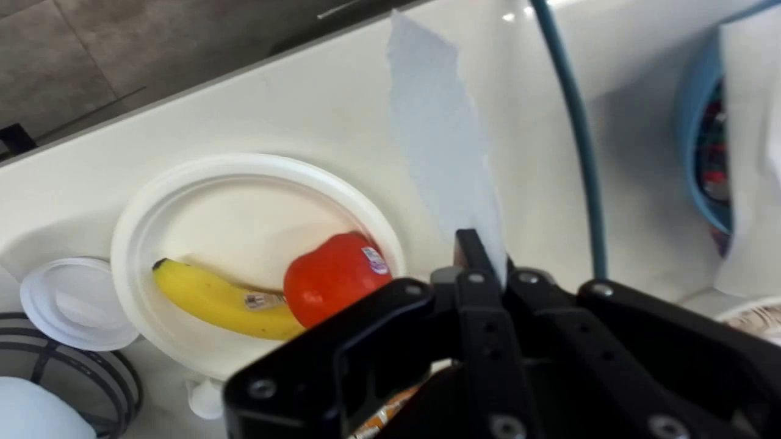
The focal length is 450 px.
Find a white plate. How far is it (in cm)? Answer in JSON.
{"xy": [256, 167], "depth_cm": 31.0}
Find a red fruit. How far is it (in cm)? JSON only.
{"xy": [335, 274], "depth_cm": 30.7}
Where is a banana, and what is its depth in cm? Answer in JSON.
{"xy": [214, 299], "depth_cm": 34.6}
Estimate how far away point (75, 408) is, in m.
0.39
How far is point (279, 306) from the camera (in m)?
0.36
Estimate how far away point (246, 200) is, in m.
0.34
